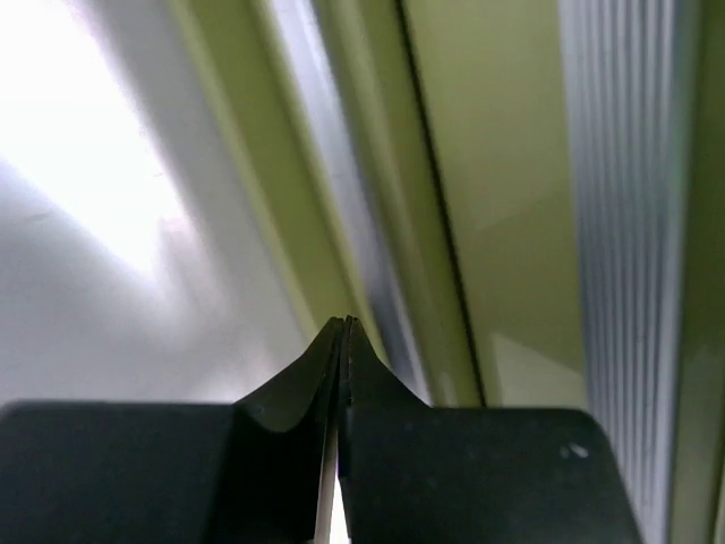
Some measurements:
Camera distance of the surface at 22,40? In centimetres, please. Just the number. 11.5
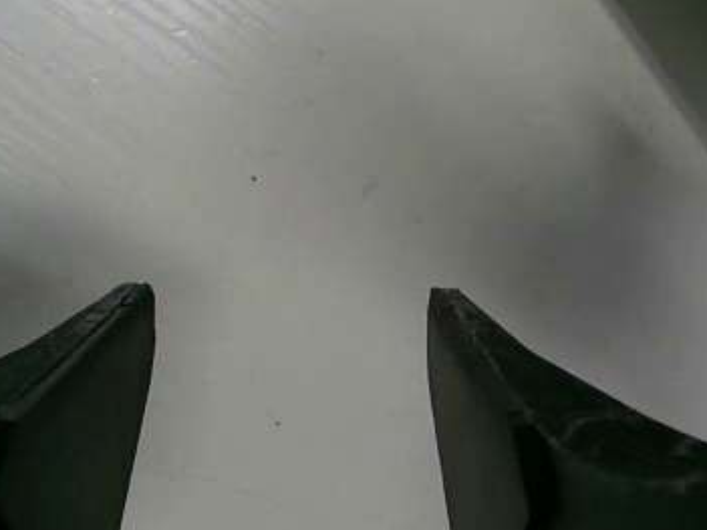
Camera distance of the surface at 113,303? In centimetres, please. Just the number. 13.0
